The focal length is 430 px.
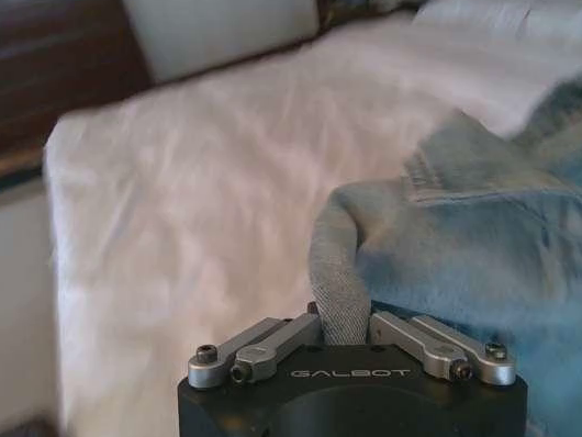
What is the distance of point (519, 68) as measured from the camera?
113.7 centimetres

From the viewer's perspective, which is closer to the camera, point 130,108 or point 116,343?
point 116,343

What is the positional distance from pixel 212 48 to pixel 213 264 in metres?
3.135

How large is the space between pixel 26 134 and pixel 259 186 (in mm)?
2438

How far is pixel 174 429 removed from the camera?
0.561m

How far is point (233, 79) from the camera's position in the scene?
5.237ft

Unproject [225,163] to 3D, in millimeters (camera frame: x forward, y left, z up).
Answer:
(1078, 161, 138)

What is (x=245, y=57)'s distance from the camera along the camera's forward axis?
365.1 centimetres

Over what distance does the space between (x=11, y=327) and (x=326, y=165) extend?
811mm

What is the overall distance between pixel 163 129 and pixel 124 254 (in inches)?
22.57

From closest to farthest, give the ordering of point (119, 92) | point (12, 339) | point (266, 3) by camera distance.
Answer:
point (12, 339) → point (119, 92) → point (266, 3)

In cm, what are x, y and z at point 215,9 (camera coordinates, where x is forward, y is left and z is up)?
(338.3, 58.9, 164.5)

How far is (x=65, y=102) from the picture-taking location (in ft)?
9.146

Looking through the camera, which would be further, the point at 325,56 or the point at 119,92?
the point at 119,92

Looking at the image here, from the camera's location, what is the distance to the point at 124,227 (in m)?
0.946

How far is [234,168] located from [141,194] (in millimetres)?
231

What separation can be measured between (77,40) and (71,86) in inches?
11.19

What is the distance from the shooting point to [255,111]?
4.403 ft

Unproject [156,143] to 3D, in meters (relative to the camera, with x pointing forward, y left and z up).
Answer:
(1.266, 0.388, 0.218)

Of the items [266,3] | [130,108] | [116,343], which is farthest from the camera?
[266,3]

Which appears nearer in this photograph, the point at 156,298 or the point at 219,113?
the point at 156,298

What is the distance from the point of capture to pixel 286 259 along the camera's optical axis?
0.800 metres

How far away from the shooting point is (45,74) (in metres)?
2.674
